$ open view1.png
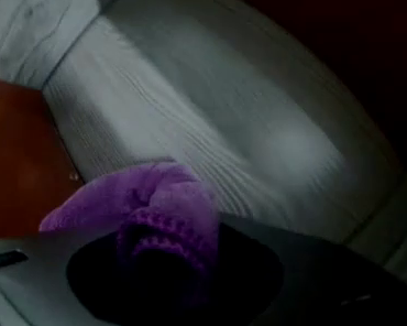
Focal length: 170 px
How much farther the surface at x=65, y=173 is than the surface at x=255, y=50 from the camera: 0.9 in.
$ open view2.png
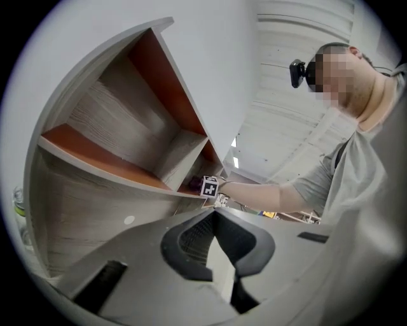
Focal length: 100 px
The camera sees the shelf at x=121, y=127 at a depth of 7.4 in.
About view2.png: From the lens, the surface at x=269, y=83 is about 43.5 in away.
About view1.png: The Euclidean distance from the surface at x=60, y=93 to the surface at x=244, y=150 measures 7.3 in.
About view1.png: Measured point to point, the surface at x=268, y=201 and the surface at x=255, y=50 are 4.0 in apart.
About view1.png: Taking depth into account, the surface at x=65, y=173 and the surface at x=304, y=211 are 7.3 in apart.
